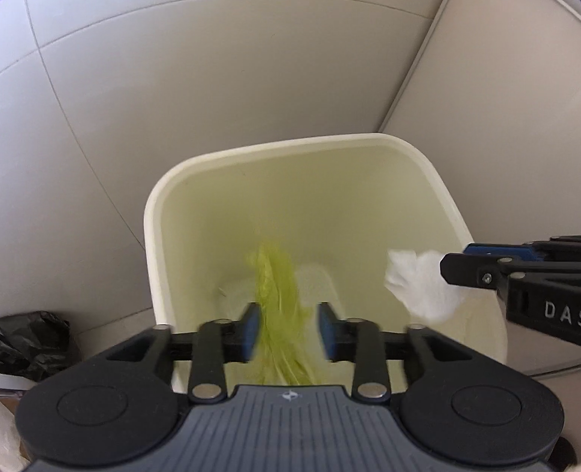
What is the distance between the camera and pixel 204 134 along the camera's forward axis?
0.252 meters

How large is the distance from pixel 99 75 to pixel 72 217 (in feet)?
0.577

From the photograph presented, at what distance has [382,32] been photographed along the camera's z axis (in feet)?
0.702

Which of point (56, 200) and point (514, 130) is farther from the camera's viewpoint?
point (56, 200)

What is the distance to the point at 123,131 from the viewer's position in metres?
0.202

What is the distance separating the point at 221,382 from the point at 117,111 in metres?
0.226

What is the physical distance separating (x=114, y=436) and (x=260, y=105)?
27.5cm

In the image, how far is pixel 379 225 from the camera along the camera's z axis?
23.8 centimetres

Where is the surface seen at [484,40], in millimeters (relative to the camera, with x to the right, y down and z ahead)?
(179, -181, 159)

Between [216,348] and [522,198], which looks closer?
[216,348]

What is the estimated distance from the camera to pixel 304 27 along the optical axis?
0.191 metres

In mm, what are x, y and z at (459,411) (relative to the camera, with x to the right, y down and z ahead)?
(37, 38, 43)

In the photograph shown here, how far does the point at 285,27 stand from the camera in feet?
0.606

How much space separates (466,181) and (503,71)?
0.416ft

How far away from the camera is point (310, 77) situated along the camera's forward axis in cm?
24.4

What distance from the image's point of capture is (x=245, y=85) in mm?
225

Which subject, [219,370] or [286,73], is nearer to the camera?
[219,370]

